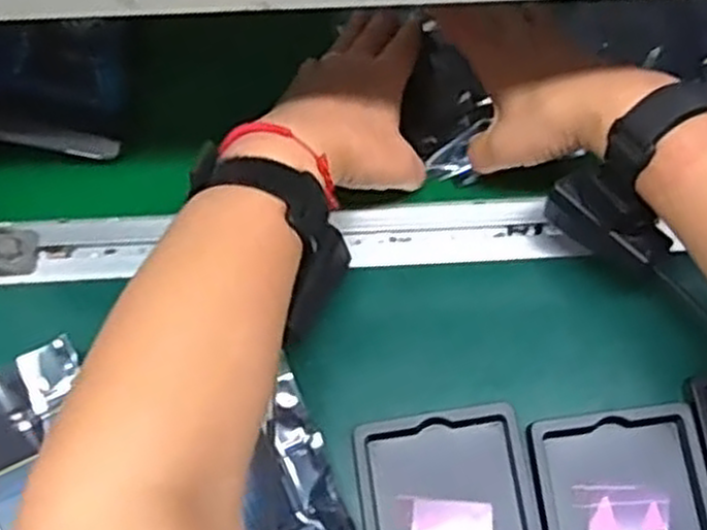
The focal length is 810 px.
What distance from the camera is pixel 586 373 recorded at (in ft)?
1.542

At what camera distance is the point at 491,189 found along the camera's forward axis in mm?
520

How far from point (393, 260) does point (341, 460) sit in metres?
0.132

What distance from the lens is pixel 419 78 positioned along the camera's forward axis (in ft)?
1.807

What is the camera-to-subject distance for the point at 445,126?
0.529 meters

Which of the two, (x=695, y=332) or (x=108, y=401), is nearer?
(x=108, y=401)

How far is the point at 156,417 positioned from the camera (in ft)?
0.952

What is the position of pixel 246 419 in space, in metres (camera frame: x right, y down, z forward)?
(-0.043, 0.062, 0.325)

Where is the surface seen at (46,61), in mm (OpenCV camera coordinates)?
(-186, -123, 531)

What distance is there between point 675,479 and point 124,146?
39.6cm

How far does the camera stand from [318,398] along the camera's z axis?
1.478 ft

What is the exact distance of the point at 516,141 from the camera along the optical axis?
455mm

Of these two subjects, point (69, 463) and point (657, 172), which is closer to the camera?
point (69, 463)

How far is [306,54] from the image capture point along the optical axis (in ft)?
1.844

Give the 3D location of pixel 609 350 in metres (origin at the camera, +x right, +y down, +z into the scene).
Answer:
(0.155, 0.051, 0.473)

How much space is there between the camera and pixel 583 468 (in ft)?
1.456

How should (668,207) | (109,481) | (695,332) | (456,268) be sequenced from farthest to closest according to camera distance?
1. (456,268)
2. (695,332)
3. (668,207)
4. (109,481)

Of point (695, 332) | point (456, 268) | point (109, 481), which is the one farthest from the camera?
point (456, 268)

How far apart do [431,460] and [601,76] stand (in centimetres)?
22.8

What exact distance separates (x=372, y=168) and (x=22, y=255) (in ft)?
0.738

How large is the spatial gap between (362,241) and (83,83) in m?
0.201

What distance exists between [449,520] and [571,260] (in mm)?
178

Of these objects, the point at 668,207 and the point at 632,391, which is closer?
the point at 668,207
